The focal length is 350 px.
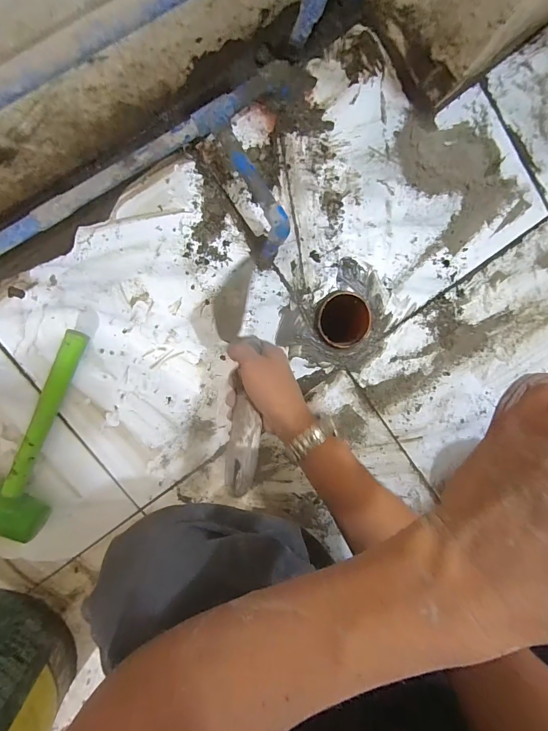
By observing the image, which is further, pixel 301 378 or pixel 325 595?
pixel 301 378

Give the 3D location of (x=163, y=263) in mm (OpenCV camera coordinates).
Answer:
(-168, -156, 529)

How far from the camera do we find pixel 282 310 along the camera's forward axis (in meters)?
0.546

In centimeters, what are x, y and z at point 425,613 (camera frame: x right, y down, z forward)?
(6.8, 11.0, 15.5)

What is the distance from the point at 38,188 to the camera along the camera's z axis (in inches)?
19.13

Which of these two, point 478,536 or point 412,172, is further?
point 412,172

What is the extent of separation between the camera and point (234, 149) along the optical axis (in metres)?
0.446

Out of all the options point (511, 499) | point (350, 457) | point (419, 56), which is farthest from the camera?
point (419, 56)

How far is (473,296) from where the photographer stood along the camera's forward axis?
567 mm

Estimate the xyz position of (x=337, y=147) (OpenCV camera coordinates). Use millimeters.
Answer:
(94, -321, 513)

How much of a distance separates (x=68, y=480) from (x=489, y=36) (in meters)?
0.806

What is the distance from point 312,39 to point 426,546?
0.643m

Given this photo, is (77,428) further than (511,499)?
Yes

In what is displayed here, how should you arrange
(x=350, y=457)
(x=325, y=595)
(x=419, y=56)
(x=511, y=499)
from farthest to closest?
(x=419, y=56) > (x=350, y=457) > (x=325, y=595) > (x=511, y=499)

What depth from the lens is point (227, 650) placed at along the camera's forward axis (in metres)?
0.189

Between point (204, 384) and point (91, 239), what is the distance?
272mm

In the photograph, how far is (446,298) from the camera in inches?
22.19

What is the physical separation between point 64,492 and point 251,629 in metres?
0.496

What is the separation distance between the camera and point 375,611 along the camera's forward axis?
0.533 ft

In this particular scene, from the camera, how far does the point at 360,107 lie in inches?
19.97

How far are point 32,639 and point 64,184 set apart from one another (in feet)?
2.230

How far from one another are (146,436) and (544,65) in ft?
2.722

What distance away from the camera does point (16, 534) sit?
0.512m
